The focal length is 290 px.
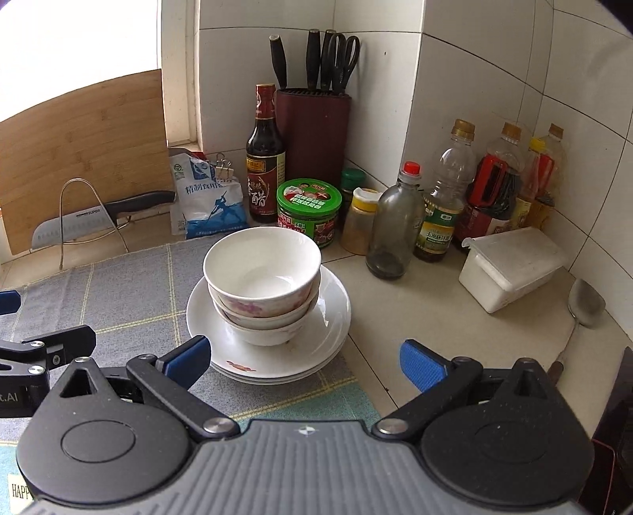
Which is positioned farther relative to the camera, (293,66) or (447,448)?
(293,66)

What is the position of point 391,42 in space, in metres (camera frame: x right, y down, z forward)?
(0.128, -0.348, 0.331)

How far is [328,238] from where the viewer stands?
1.556 feet

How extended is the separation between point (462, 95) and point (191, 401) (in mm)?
511

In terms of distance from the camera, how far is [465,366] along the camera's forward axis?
0.08 meters

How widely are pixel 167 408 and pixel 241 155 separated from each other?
1.841 ft

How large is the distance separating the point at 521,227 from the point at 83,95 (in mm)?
883

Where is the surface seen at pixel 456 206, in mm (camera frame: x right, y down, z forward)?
(244, -108, 429)

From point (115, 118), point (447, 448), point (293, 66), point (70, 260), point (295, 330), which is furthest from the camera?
point (293, 66)

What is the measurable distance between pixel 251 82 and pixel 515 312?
61.5 centimetres

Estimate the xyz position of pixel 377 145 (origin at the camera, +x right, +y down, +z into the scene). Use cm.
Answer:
(11.6, -20.9, 44.2)

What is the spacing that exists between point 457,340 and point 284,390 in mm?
233

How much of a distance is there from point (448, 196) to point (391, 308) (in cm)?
20.9

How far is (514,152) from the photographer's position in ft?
1.32

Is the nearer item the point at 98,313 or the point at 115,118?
the point at 98,313

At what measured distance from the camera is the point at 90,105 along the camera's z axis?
1.076 ft

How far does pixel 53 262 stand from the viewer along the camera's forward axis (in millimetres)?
397

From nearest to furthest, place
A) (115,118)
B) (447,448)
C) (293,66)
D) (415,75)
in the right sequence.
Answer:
(447,448) → (415,75) → (115,118) → (293,66)

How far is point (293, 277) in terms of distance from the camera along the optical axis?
11.45 inches

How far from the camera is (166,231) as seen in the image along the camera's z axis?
0.49 m

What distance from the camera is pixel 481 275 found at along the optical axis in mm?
395

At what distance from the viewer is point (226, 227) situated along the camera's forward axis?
0.48 meters

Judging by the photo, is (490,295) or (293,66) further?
(293,66)
